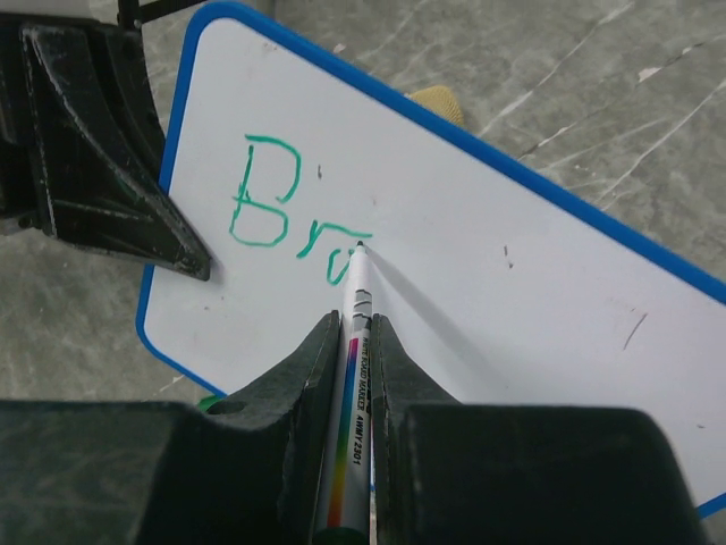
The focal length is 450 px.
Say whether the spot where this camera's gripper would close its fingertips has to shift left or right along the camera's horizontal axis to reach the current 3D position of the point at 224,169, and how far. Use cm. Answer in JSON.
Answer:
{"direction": "left", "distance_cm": 6.1}

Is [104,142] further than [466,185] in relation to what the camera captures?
Yes

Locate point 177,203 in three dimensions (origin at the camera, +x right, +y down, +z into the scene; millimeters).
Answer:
(-95, -32, 217)

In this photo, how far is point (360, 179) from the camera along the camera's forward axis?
0.182m

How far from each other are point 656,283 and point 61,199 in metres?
0.266

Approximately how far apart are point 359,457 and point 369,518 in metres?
0.012

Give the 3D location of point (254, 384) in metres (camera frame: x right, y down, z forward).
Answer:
(-0.024, 0.023, 0.090)

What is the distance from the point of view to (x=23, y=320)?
1.298ft

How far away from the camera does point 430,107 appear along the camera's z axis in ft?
1.044

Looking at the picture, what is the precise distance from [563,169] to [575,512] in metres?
0.345

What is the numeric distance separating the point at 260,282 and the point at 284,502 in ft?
0.551

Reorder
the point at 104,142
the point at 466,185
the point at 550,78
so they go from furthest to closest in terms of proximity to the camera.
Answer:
the point at 550,78, the point at 104,142, the point at 466,185

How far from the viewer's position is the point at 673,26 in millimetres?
345

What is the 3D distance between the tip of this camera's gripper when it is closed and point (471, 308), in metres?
0.066

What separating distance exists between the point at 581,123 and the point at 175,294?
31.4cm

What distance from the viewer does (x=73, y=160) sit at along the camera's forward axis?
0.687 ft

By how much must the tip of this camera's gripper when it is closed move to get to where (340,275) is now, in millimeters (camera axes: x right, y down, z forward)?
(-9, -16, 58)

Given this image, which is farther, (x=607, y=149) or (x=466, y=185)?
(x=607, y=149)

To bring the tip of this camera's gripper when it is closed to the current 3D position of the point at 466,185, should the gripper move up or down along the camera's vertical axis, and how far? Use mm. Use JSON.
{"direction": "up", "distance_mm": 51}

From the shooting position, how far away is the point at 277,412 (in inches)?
2.81

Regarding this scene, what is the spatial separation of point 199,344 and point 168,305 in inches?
1.12

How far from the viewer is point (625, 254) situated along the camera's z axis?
16.3 centimetres

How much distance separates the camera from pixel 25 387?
38.0 centimetres

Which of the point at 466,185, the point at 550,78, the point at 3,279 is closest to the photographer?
the point at 466,185

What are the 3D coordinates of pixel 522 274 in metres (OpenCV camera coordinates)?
(0.060, 0.002, 0.179)

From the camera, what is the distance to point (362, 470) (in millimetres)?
87

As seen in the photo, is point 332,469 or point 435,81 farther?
point 435,81
